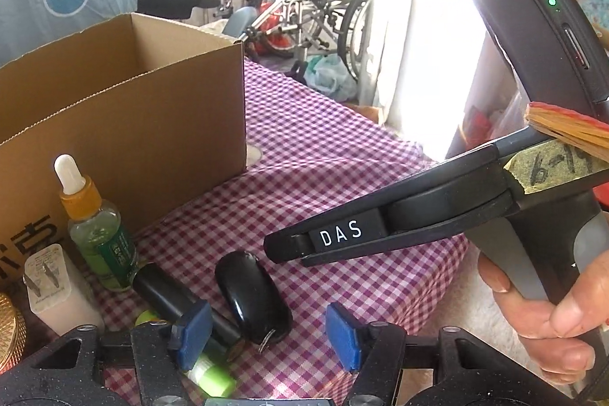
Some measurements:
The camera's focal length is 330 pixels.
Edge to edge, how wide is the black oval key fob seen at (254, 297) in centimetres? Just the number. 3
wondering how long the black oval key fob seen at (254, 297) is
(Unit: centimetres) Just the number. 5
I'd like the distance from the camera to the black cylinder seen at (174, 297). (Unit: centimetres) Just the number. 16
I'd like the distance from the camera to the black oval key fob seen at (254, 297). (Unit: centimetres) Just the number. 16
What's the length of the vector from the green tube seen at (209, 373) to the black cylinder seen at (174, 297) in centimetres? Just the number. 4
